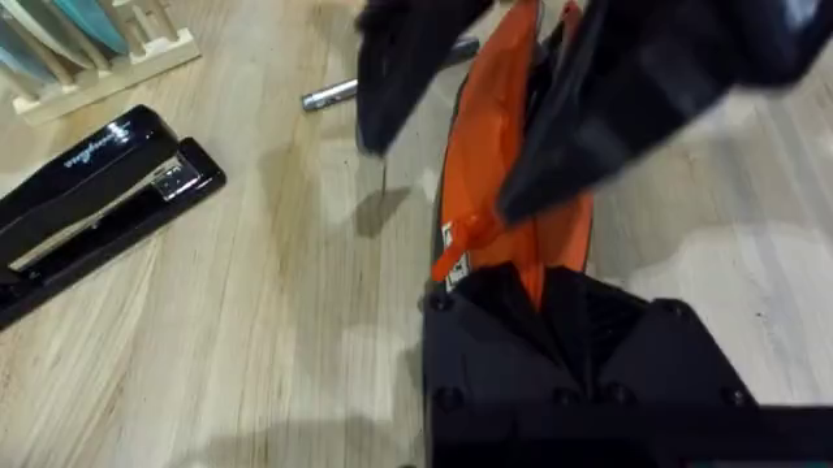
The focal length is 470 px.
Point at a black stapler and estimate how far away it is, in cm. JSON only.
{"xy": [106, 194], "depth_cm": 26.0}
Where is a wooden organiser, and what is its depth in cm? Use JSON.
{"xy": [163, 47], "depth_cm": 34.2}
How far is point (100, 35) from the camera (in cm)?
30.8
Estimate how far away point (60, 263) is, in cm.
27.3
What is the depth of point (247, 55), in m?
0.363
